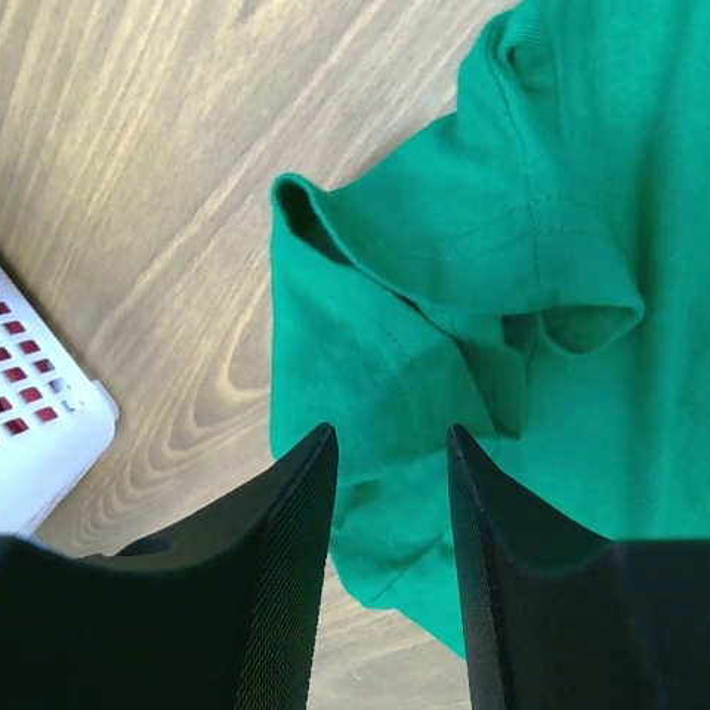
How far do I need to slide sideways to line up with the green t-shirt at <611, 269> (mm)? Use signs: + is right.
46
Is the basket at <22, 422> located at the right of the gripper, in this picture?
No
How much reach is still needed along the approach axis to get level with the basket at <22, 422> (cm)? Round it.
5
